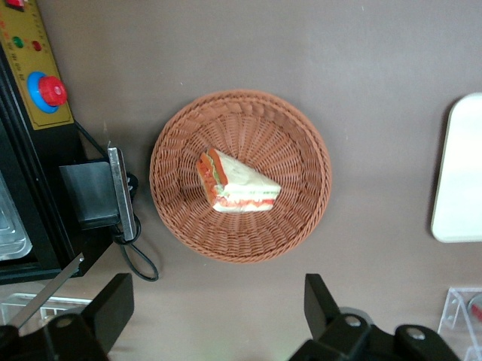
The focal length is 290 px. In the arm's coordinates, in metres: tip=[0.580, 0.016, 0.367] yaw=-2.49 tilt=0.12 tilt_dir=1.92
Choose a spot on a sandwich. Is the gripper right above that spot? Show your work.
Sandwich: pixel (237, 184)
Spot straight below the gripper: (240, 164)
Offset right in the image ≈ -0.003 m
Offset up in the image ≈ -0.017 m
Image right, in the arm's axes = (cos(yaw), sin(yaw)) = (cos(-2.49), sin(-2.49)) = (-0.795, -0.606)
Image up, in the arm's axes = (-sin(yaw), cos(yaw)) = (0.606, -0.795)
Move = offset right × image right + offset up × image up = -0.003 × (-0.795, -0.606) + (-0.017) × (0.606, -0.795) = (-0.008, 0.015) m
Goal = tip + move = (0.580, 0.016) + (-0.008, 0.015) = (0.572, 0.031) m
Distance to move = √((-0.008)² + 0.015²) = 0.017 m
Lined up (within 0.02 m)? 0.017 < 0.02, so yes
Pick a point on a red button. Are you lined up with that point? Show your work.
Red button: pixel (47, 92)
Spot straight below the gripper: (240, 164)
Offset right in the image ≈ -0.273 m
Offset up in the image ≈ 0.112 m
Image right, in the arm's axes = (cos(yaw), sin(yaw)) = (cos(-2.49), sin(-2.49)) = (-0.795, -0.606)
Image up, in the arm's axes = (-sin(yaw), cos(yaw)) = (0.606, -0.795)
Move = offset right × image right + offset up × image up = -0.273 × (-0.795, -0.606) + 0.112 × (0.606, -0.795) = (0.285, 0.076) m
Goal = tip + move = (0.580, 0.016) + (0.285, 0.076) = (0.865, 0.092) m
Distance to move = √(0.285² + 0.076²) = 0.295 m
Lined up (within 0.02 m)? 0.295 ≥ 0.02, so no
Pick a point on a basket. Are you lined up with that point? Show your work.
Basket: pixel (301, 150)
Spot straight below the gripper: (240, 164)
Offset right in the image ≈ 0.102 m
Offset up in the image ≈ 0.013 m
Image right, in the arm's axes = (cos(yaw), sin(yaw)) = (cos(-2.49), sin(-2.49)) = (-0.795, -0.606)
Image up, in the arm's axes = (-sin(yaw), cos(yaw)) = (0.606, -0.795)
Move = offset right × image right + offset up × image up = 0.102 × (-0.795, -0.606) + 0.013 × (0.606, -0.795) = (-0.073, -0.072) m
Goal = tip + move = (0.580, 0.016) + (-0.073, -0.072) = (0.507, -0.056) m
Distance to move = √((-0.073)² + (-0.072)²) = 0.103 m
Lined up (within 0.02 m)? 0.103 ≥ 0.02, so no
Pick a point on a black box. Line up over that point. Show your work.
Black box: pixel (94, 194)
Spot straight below the gripper: (240, 164)
Offset right in the image ≈ -0.242 m
Offset up in the image ≈ -0.050 m
Image right, in the arm's axes = (cos(yaw), sin(yaw)) = (cos(-2.49), sin(-2.49)) = (-0.795, -0.606)
Image up, in the arm's axes = (-sin(yaw), cos(yaw)) = (0.606, -0.795)
Move = offset right × image right + offset up × image up = -0.242 × (-0.795, -0.606) + (-0.050) × (0.606, -0.795) = (0.162, 0.186) m
Goal = tip + move = (0.580, 0.016) + (0.162, 0.186) = (0.742, 0.202) m
Distance to move = √(0.162² + 0.186²) = 0.247 m
Lined up before moving (within 0.02 m)? 0.247 ≥ 0.02, so no
